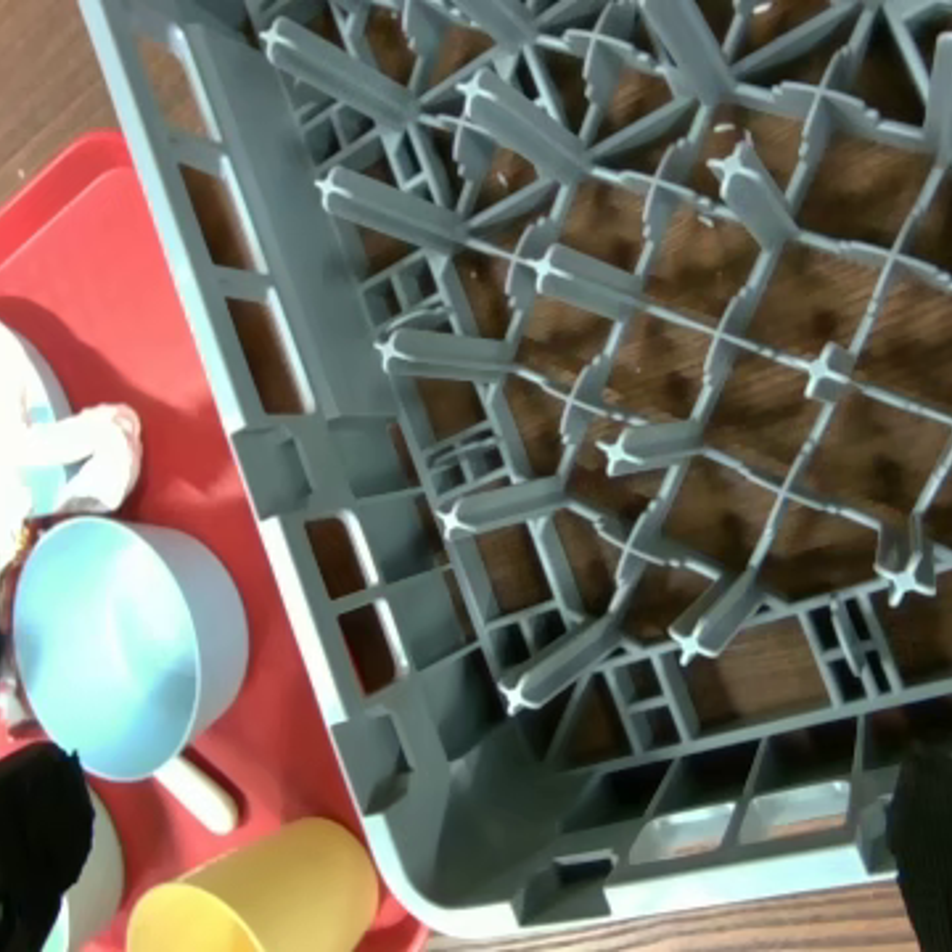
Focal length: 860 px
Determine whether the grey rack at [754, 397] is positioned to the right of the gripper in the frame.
Yes
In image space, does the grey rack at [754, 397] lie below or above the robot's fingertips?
Above
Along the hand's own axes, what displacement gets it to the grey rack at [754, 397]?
Right: 9.0 cm, down: 2.6 cm, forward: 20.2 cm
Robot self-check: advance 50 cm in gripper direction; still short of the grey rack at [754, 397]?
No
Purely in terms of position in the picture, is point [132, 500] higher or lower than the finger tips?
Higher
